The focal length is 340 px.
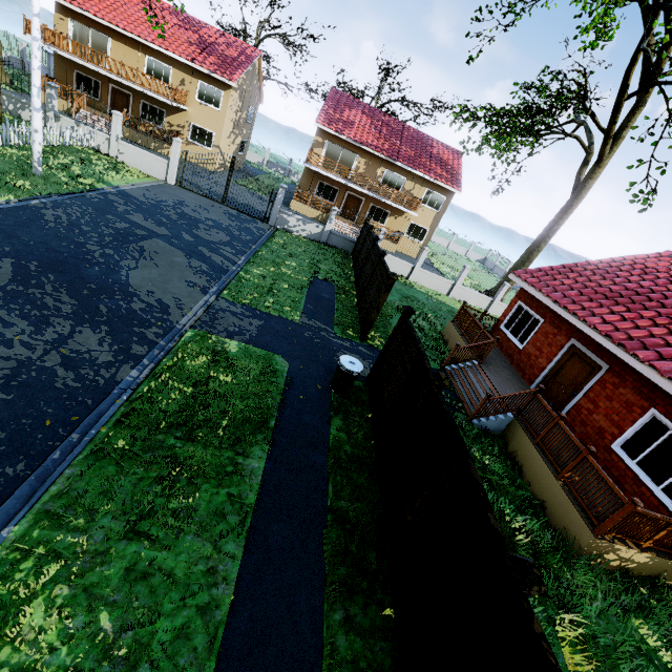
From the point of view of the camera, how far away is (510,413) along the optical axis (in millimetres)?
9898

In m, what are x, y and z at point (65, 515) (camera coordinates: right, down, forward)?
(-3.53, 2.34, 4.39)

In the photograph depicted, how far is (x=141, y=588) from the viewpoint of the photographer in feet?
13.2

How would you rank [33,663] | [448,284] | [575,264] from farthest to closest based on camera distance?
[448,284], [575,264], [33,663]

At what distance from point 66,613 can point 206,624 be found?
1473 mm

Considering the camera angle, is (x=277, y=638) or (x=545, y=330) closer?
(x=277, y=638)

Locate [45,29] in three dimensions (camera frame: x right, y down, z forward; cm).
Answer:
(-2070, -2182, 2395)

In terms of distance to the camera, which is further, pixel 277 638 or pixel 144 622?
pixel 277 638

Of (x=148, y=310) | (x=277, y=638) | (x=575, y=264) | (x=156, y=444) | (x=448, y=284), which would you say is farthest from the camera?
(x=448, y=284)

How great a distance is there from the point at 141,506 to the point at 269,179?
39442 mm

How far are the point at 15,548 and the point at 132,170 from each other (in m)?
20.8

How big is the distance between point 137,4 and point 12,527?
37504 millimetres

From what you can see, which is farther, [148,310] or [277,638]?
[148,310]

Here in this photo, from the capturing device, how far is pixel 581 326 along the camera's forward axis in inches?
406

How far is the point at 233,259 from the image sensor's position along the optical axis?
46.2 ft

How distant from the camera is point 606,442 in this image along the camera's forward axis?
9031 millimetres

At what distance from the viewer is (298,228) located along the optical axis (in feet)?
70.4

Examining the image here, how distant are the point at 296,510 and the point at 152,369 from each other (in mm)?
4211

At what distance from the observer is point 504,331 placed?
14.6 metres

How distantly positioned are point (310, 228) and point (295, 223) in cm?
98

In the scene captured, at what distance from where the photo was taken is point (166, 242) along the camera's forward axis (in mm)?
12859

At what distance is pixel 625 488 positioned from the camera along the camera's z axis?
324 inches

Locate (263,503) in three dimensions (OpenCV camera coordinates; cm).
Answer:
(-119, 273, 548)
